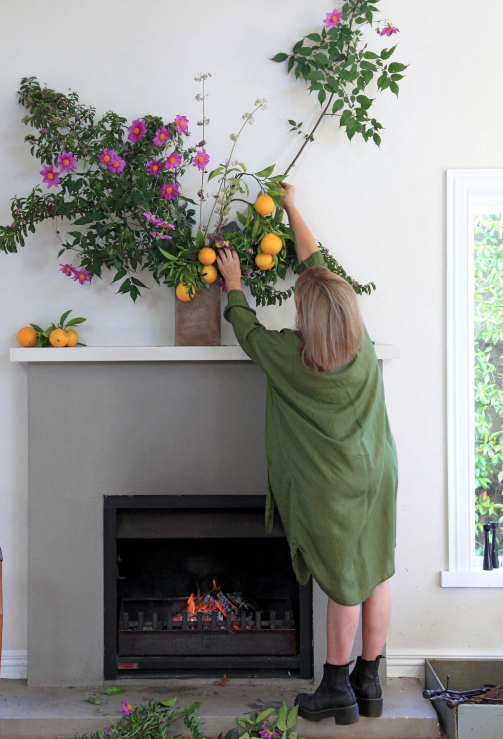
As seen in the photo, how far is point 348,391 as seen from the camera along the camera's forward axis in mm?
2683

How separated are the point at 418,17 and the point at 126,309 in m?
1.54

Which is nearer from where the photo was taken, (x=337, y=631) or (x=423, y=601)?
(x=337, y=631)

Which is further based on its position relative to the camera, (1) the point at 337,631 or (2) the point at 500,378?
(2) the point at 500,378

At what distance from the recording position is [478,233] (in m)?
3.40

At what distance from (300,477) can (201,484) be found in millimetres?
508

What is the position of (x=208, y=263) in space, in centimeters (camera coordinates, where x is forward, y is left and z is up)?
(298, 15, 36)

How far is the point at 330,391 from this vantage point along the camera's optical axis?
2.68m

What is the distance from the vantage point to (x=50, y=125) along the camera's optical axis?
3.00 m

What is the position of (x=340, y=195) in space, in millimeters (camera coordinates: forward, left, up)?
(3259, -332, 650)

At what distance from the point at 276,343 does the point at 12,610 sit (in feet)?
4.77

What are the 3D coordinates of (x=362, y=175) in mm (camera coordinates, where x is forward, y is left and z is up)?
(3263, -413, 723)

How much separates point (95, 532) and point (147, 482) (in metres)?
0.26

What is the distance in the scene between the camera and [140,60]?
10.5ft

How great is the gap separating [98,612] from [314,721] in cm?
82

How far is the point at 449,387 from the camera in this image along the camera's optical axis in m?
3.31

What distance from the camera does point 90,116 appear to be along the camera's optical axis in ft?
10.1

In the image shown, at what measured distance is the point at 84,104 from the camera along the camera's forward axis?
10.4ft

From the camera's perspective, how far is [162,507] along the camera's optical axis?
3126mm

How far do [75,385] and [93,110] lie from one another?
99 centimetres
